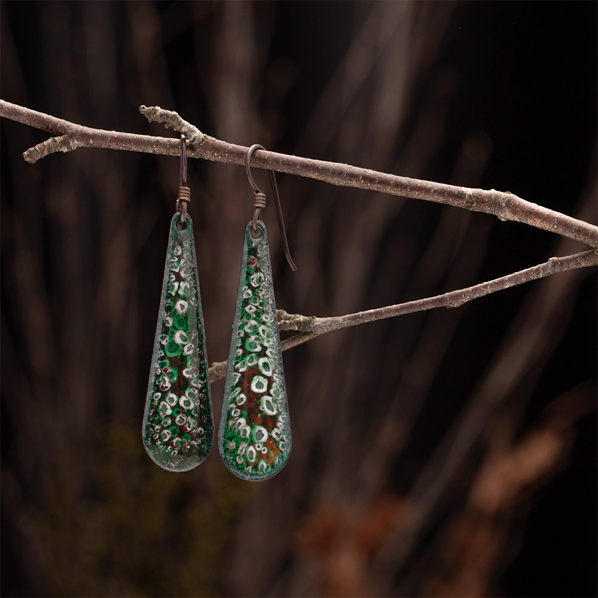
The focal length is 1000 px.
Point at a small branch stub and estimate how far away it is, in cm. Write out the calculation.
Position in the image: (173, 123)
Opposite edges: (141, 105), (203, 140)
Span in the image = sqrt((203 - 141)**2 + (140 - 105)**2) = 71 px
Physical span ~ 1.3 cm
Depth = focal length * physical span / span in the image = 1000 * 1.3 / 71 = 18.3 cm
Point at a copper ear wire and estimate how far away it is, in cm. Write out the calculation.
Position in the image: (262, 204)
Opposite edges: (249, 149), (293, 270)
Span in the image = sqrt((293 - 249)**2 + (270 - 149)**2) = 129 px
Physical span ~ 2.3 cm
Depth = focal length * physical span / span in the image = 1000 * 2.3 / 129 = 17.8 cm
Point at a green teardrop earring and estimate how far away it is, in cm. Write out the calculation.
Position in the image: (256, 360)
Opposite edges: (254, 479), (261, 147)
Span in the image = sqrt((261 - 254)**2 + (479 - 147)**2) = 332 px
Physical span ~ 6.0 cm
Depth = focal length * physical span / span in the image = 1000 * 6.0 / 332 = 18.1 cm
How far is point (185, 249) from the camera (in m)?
0.182
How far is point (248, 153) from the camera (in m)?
0.179
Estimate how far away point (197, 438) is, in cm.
18.3
